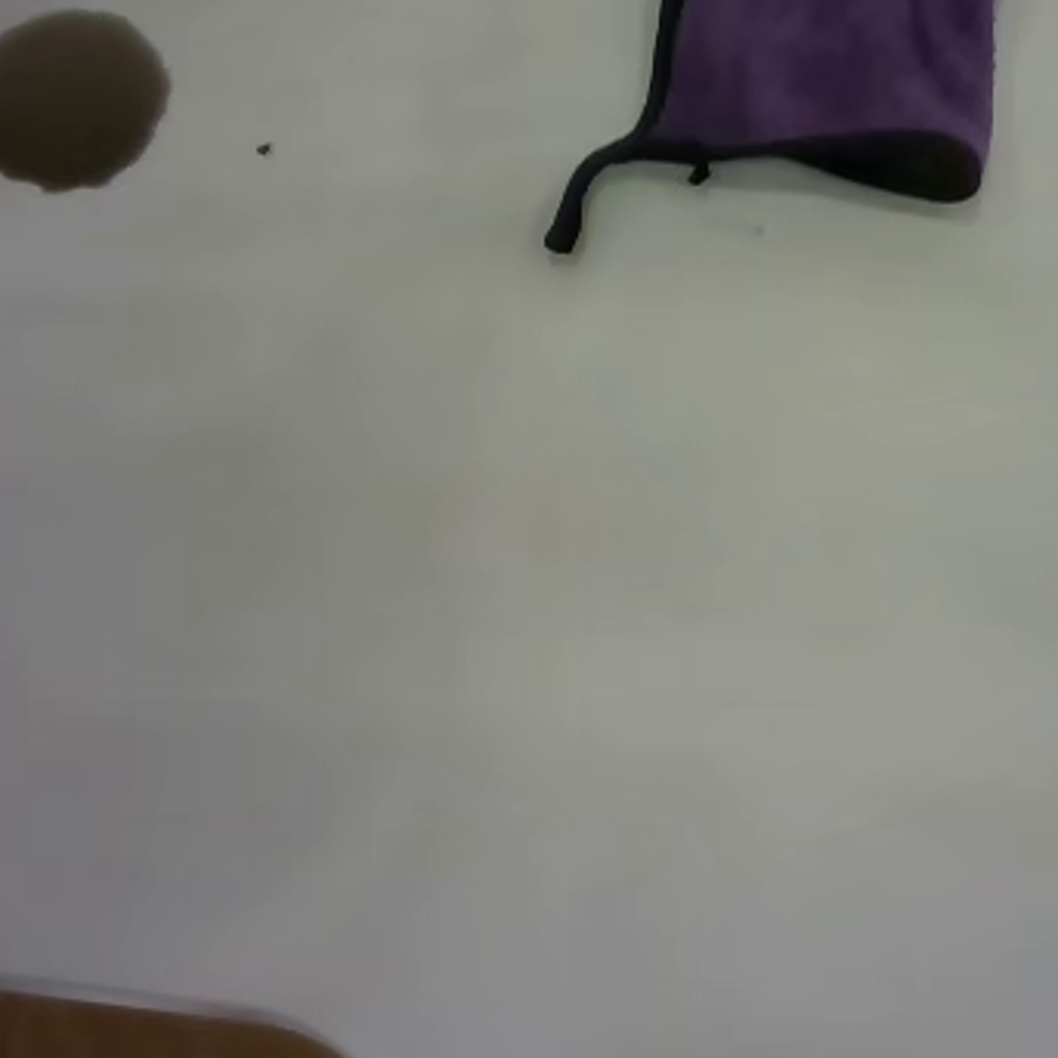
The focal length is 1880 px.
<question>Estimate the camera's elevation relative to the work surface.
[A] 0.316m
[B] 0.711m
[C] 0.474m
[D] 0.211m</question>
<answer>C</answer>
